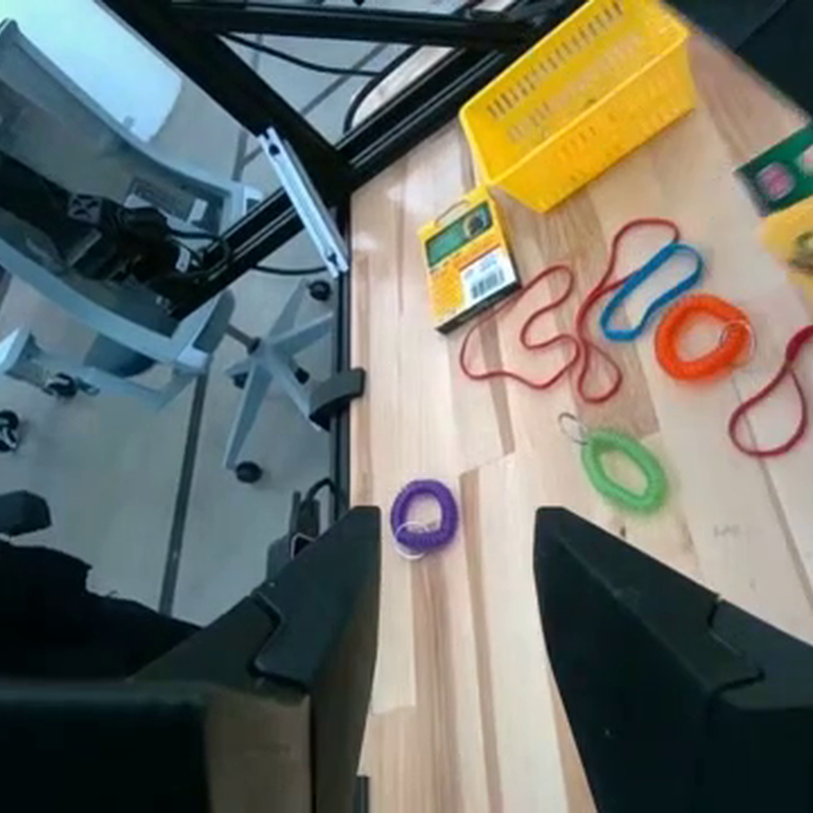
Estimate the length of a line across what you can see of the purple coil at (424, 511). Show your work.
Actual size: about 5.0 cm
Opposite edges: (424, 479), (424, 552)
Size in the image = 552 - 479 = 73 px
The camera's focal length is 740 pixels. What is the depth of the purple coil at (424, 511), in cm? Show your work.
Depth = focal length * actual size / size in the image = 740 * 5.0 / 73 = 50.7 cm
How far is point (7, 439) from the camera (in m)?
3.540
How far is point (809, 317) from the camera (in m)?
0.372
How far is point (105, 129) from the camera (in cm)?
168.5
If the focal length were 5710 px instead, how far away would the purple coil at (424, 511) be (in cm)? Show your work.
Depth = focal length * actual size / size in the image = 5710 * 5.0 / 73 = 391.1 cm
